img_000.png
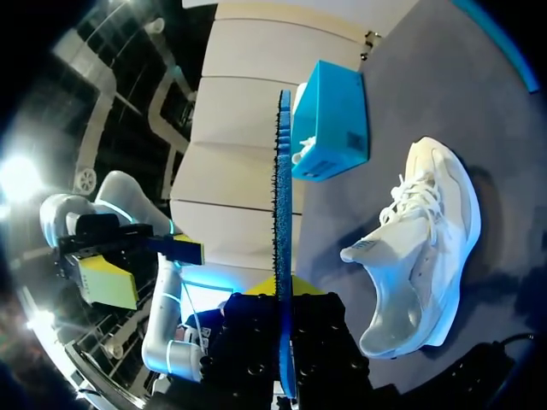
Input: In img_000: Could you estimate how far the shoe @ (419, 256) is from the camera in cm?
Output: 12.3 centimeters
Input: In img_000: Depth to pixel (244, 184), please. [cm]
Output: 170.6 centimeters
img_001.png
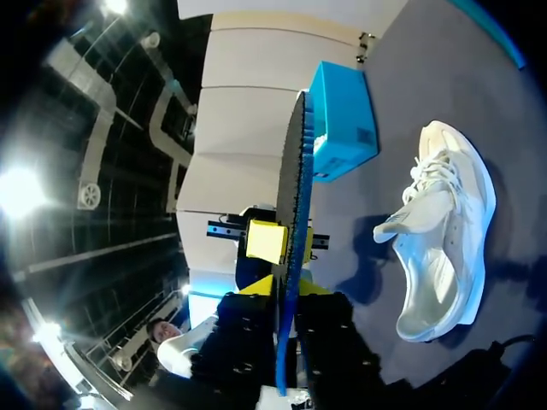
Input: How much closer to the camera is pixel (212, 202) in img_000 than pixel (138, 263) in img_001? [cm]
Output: 189.4 centimeters
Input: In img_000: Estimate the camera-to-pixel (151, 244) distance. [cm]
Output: 15.4 centimeters
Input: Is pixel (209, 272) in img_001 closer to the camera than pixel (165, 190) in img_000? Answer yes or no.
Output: yes
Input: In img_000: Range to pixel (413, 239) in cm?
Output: 12.4 centimeters
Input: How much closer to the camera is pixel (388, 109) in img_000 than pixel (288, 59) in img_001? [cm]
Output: 119.3 centimeters
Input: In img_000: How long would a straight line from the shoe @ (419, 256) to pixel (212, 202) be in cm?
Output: 168.7 centimeters
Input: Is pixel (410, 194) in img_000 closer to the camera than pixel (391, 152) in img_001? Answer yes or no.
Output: yes
